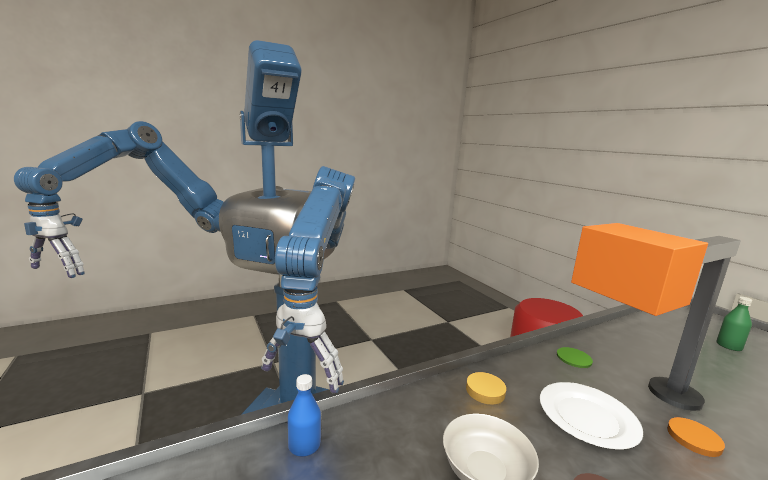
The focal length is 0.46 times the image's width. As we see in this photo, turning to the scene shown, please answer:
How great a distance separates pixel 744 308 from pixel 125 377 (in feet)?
9.926

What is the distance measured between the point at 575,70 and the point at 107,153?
127.65 inches

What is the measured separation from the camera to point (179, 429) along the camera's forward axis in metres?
1.878

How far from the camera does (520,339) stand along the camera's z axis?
1171mm

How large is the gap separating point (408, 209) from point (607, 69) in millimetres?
2195

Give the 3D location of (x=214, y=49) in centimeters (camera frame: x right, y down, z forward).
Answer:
(-133.5, -150.1, 288.1)

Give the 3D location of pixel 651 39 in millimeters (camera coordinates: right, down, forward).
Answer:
(1822, -1366, 2491)

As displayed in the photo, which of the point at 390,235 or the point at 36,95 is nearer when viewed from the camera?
the point at 36,95

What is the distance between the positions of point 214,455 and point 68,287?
298.0 centimetres

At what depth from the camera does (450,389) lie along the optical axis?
96.1 cm

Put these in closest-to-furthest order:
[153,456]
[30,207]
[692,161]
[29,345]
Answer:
[153,456] < [30,207] < [692,161] < [29,345]

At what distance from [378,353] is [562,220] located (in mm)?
1952

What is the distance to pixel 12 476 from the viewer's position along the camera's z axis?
158.2cm

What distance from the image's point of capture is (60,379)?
218.9 cm

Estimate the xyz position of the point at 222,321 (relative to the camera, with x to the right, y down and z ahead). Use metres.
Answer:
(-1.305, 0.659, 2.956)

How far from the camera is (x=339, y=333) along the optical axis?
287.8 centimetres

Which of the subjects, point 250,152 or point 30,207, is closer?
point 30,207

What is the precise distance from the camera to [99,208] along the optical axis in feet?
9.173

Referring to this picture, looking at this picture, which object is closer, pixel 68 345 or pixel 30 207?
pixel 30 207

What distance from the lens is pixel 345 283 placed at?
12.739 ft

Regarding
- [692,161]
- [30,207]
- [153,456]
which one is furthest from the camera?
[692,161]

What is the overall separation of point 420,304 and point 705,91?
8.364 ft

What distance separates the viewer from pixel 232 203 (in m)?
1.219
